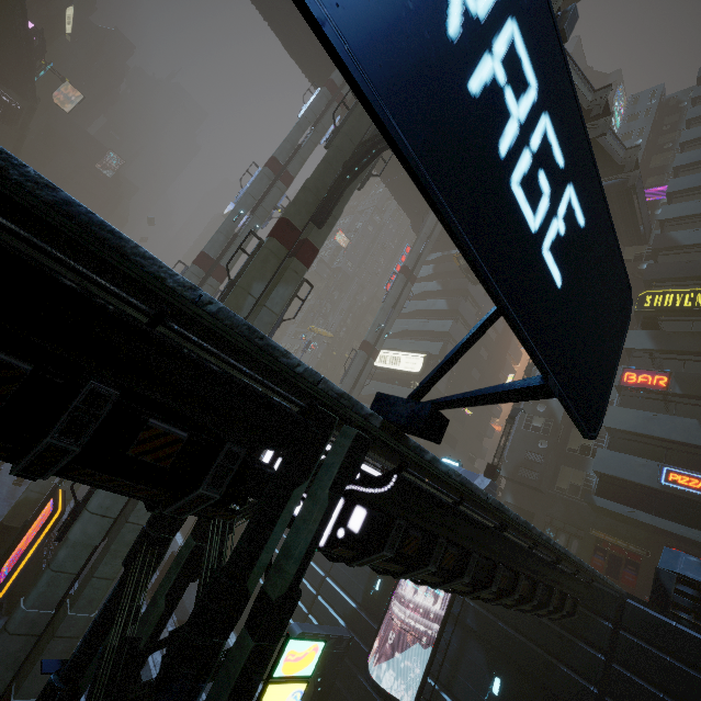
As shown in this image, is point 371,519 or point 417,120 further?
point 371,519

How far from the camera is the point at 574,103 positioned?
113 inches

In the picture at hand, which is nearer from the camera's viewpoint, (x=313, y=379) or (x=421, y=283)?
(x=313, y=379)

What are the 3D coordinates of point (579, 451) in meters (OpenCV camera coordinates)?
(16.76, 7.38, 25.71)

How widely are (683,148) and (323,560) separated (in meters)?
43.9

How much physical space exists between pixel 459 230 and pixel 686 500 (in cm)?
2572

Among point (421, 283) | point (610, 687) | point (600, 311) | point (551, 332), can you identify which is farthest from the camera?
point (421, 283)

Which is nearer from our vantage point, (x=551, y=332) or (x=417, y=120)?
(x=417, y=120)

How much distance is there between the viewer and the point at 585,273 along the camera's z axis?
3.33m

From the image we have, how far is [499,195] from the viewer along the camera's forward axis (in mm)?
2265

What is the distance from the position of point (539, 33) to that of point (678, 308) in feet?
96.6

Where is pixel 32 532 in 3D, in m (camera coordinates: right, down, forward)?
(-13.86, 7.92, 15.30)

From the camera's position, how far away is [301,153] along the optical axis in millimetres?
26815

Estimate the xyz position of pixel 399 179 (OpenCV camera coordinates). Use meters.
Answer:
(5.46, -19.09, 39.08)

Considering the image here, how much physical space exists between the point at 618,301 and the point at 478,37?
3355 mm

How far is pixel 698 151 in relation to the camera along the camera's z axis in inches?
1135

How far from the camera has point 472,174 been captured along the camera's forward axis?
6.75ft

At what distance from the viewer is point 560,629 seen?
12.1 meters

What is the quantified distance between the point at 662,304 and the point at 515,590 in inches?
998

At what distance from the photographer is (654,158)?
1376 inches

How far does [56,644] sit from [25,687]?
1.19m

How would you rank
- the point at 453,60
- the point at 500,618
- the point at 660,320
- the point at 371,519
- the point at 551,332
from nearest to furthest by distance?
the point at 453,60, the point at 551,332, the point at 371,519, the point at 500,618, the point at 660,320

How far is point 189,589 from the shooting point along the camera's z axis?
75.6 feet
